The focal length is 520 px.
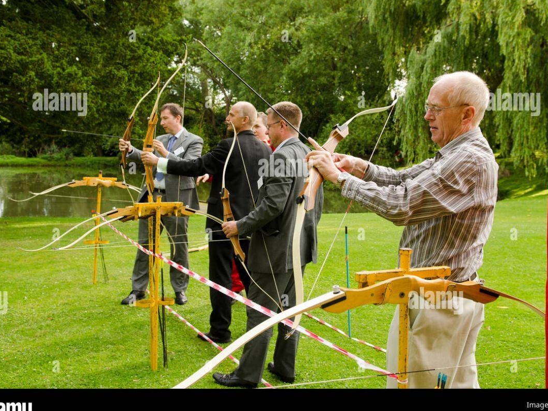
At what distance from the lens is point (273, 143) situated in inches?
149

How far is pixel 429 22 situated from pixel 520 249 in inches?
312

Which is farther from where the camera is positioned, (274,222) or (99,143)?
(99,143)

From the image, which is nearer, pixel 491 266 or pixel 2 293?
pixel 2 293

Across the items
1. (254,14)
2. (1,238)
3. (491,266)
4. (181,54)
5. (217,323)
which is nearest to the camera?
(217,323)

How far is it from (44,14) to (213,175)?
944cm

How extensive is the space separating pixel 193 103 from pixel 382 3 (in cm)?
1452

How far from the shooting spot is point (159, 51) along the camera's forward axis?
1273 centimetres

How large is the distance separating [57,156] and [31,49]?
82.5 feet

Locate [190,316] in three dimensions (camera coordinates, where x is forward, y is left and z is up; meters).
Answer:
(5.14, 0.82, -1.08)

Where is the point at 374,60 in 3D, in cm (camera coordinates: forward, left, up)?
(2167, -423, 611)

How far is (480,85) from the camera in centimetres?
207

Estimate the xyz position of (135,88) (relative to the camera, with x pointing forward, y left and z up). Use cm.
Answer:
(1185, 314, 266)

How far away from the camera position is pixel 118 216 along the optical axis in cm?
359

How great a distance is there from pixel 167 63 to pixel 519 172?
14.4 meters

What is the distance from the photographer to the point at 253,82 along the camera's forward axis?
72.3 feet

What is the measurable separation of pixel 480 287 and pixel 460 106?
729 mm

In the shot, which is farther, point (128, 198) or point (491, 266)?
point (128, 198)

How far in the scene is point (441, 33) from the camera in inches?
506

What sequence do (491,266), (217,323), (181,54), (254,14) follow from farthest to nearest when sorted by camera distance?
(254,14) → (181,54) → (491,266) → (217,323)

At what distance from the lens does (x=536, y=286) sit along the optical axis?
5990mm

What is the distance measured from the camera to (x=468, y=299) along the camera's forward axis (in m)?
2.09

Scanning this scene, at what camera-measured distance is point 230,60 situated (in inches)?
852
